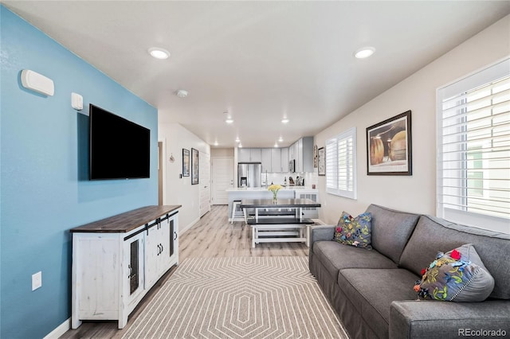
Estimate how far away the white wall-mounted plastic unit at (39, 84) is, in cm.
169.9
